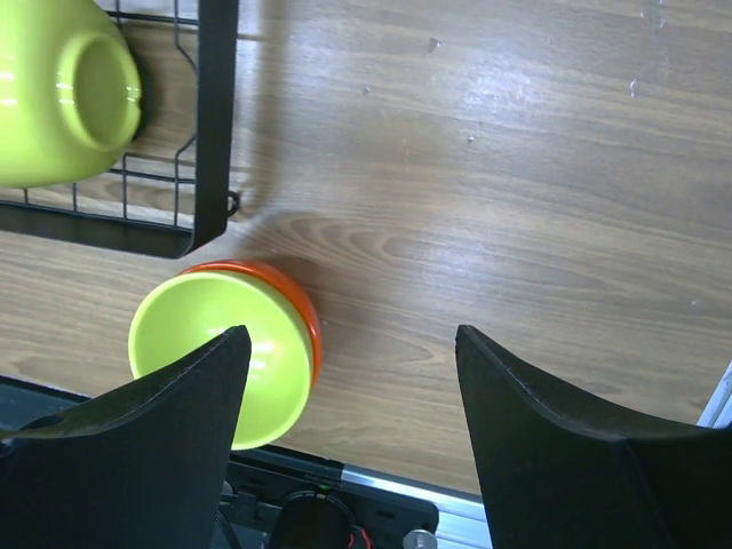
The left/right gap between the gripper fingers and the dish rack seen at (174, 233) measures 120 millimetres left.
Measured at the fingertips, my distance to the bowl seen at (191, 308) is 169 millimetres.
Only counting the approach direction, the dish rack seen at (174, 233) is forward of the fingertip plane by 130 millimetres.
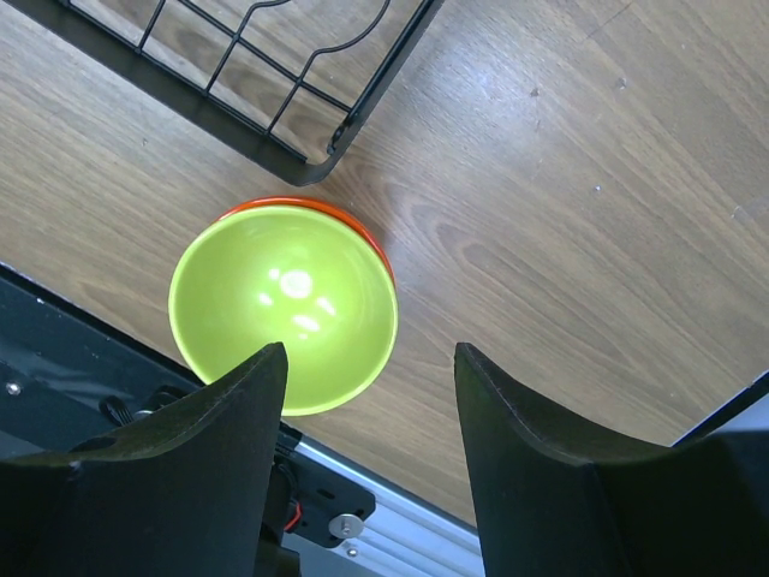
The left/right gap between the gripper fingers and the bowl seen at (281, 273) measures 53 millimetres left.
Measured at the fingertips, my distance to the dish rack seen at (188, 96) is 164 millimetres.
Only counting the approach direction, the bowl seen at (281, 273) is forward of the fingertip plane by 99 millimetres.
